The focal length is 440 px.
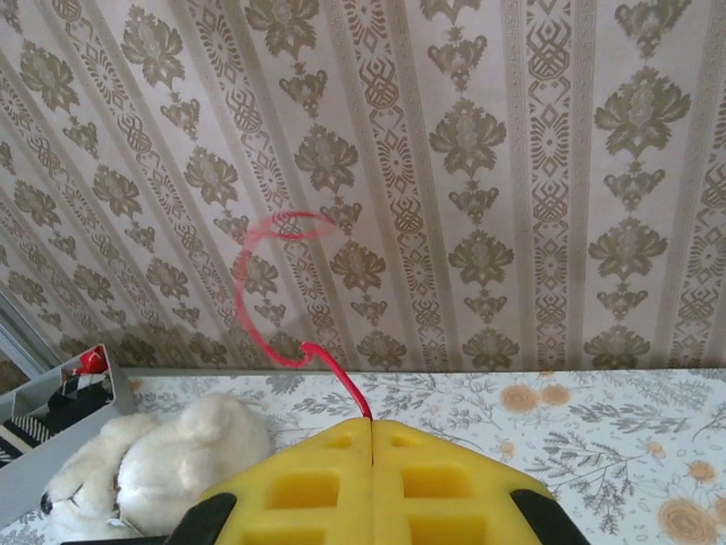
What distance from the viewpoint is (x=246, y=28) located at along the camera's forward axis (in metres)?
0.394

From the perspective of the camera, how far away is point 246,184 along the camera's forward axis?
1.613ft

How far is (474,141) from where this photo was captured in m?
0.408

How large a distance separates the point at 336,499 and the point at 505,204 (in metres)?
0.407

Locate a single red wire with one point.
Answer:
(345, 379)

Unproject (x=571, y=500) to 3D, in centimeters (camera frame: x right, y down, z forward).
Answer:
(19.1, 21.2, 40.8)

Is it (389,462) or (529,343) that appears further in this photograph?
(529,343)

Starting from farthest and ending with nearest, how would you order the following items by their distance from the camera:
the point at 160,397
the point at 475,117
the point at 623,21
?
the point at 160,397, the point at 475,117, the point at 623,21

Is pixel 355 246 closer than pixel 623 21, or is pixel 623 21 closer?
pixel 623 21

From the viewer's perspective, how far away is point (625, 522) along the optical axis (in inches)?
15.06

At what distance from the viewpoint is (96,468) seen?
0.453 metres

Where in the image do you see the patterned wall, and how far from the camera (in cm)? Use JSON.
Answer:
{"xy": [511, 170], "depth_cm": 41.6}

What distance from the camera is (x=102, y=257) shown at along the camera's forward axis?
2.030ft

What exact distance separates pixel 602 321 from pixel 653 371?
0.084 meters

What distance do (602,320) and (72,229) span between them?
2.243 ft

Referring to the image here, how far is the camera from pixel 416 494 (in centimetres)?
7.3

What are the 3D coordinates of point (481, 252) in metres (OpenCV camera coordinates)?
(0.123, -0.021, 0.475)

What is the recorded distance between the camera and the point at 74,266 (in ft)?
2.116

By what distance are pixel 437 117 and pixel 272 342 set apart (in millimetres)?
393
